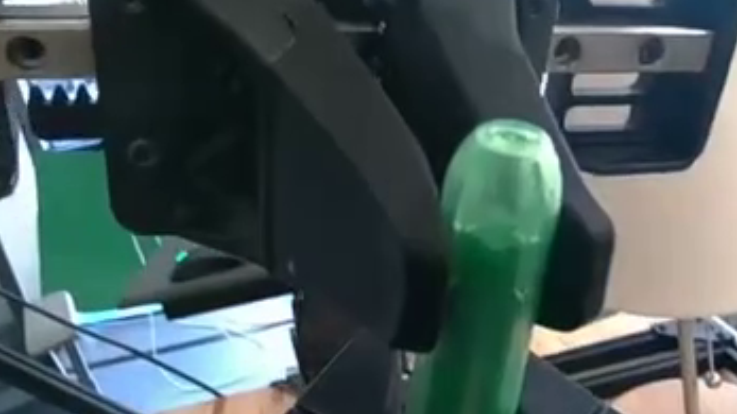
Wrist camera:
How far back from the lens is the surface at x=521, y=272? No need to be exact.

Estimated at 62 millimetres.

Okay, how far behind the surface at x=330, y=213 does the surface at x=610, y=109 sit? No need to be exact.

It's 91 millimetres farther away.

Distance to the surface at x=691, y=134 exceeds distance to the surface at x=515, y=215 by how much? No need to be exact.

98 millimetres farther.

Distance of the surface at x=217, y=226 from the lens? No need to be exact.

Looks like 109 millimetres.

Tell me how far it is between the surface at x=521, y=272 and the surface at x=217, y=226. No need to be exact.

That's roughly 60 millimetres.

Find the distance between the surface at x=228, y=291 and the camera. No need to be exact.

It's 1069 millimetres away.

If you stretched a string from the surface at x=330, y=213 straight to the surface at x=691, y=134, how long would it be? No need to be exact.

My estimate is 118 millimetres.

